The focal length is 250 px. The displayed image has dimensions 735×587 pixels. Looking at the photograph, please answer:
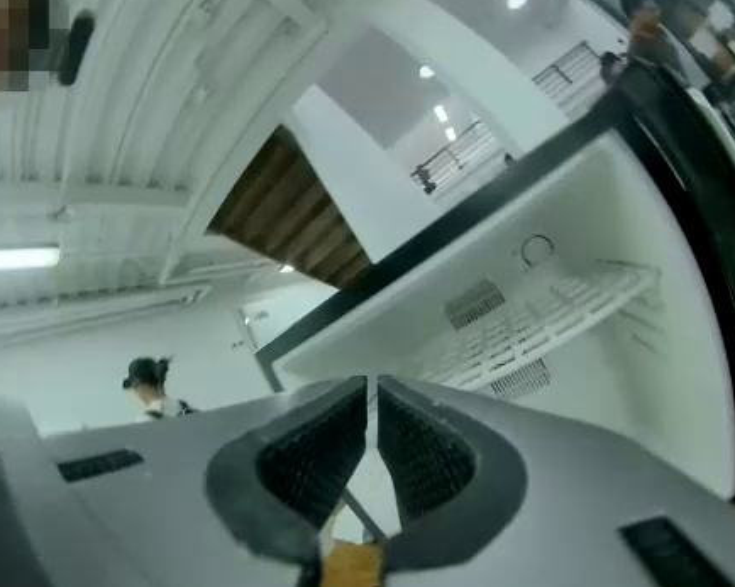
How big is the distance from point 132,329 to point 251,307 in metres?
1.800

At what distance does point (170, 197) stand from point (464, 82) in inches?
90.65

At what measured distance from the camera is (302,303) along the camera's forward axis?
4853 mm

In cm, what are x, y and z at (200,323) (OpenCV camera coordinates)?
(-226.8, 46.8, 317.5)

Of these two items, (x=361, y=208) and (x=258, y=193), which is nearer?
(x=361, y=208)

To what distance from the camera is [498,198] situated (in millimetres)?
165

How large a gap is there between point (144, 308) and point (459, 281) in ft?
11.990

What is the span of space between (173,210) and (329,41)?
5.895 ft

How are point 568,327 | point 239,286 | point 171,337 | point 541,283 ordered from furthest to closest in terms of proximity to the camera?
point 239,286, point 171,337, point 541,283, point 568,327

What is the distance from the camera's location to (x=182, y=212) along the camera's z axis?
1.879 metres

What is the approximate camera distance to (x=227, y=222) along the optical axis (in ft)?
7.652

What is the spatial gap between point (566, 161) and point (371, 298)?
186mm

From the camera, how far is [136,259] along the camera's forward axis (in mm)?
2113

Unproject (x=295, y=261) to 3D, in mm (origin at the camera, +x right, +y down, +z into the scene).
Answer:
(-868, -377, 3001)

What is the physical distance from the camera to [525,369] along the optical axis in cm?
36.3

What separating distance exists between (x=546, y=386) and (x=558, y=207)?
0.898 ft

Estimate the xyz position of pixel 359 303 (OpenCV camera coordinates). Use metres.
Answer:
(-0.007, 0.009, 0.226)

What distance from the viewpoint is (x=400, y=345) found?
436 mm

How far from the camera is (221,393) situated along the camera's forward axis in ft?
9.717

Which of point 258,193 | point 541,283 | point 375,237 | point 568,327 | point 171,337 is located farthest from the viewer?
point 171,337

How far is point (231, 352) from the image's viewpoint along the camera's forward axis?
131.75 inches

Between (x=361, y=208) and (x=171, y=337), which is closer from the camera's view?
(x=361, y=208)
